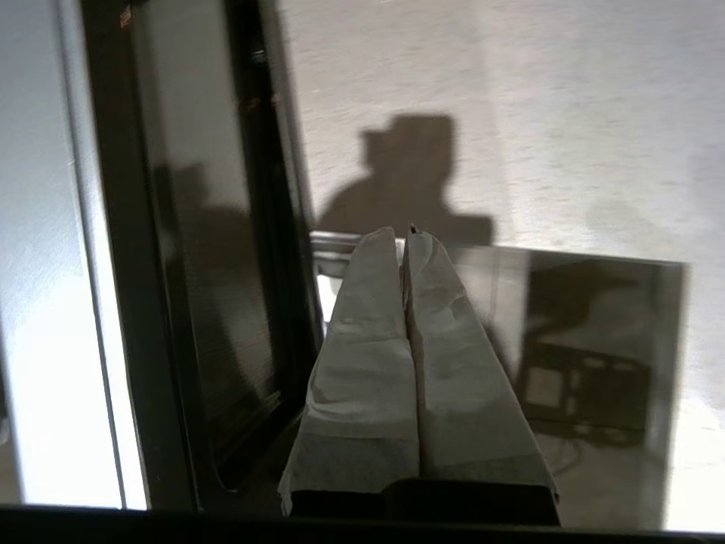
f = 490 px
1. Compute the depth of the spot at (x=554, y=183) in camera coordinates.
36.3 cm
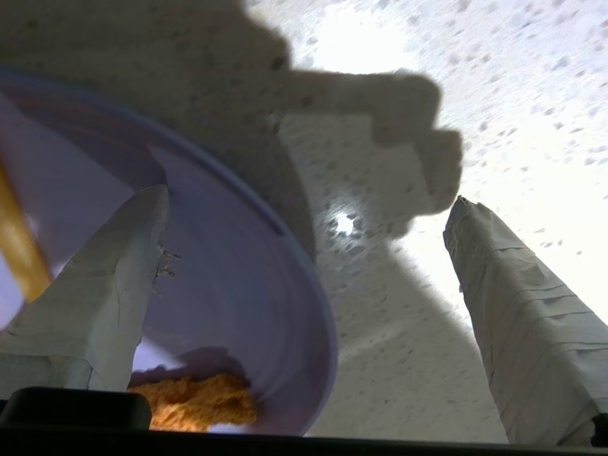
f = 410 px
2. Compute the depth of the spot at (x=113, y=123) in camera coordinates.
11.3 cm
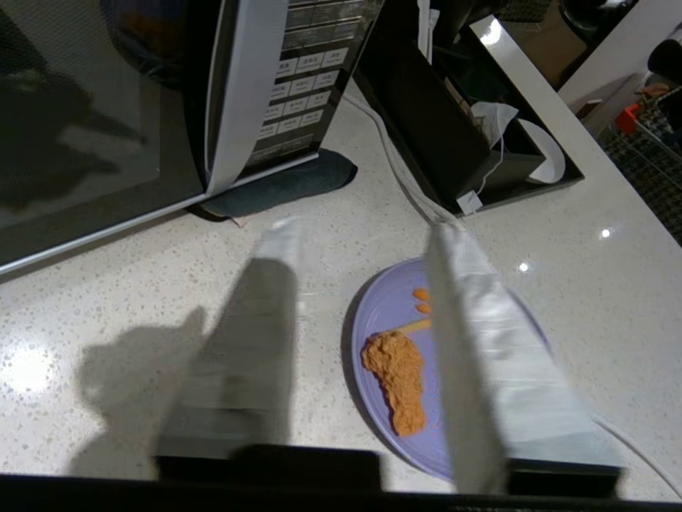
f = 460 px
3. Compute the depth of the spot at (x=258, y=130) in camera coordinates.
31.7 cm
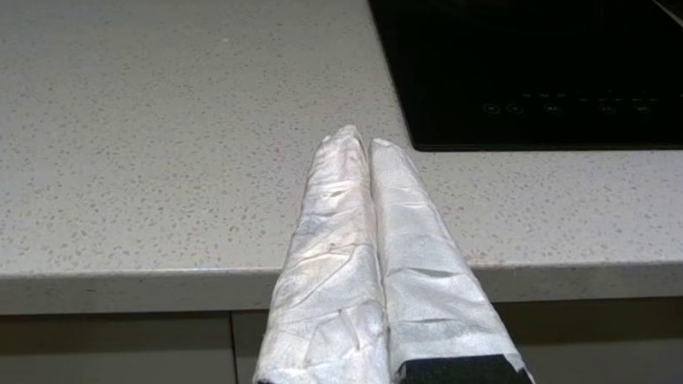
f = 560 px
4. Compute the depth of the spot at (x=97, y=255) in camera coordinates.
31.1 cm
